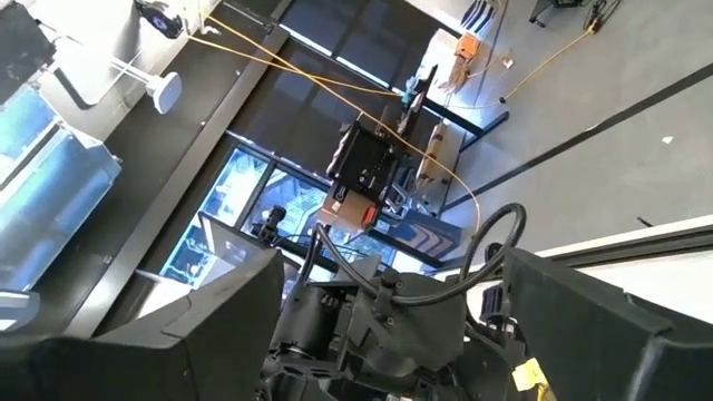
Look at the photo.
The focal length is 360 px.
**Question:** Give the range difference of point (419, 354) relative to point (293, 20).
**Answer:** -4.07 m

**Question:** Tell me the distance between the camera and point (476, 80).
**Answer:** 4.37 m

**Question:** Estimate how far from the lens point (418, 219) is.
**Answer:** 2.95 m

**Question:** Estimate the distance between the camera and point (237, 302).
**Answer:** 0.07 m

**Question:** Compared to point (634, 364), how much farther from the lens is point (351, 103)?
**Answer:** 4.02 m

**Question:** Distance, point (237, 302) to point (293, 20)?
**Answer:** 4.83 m

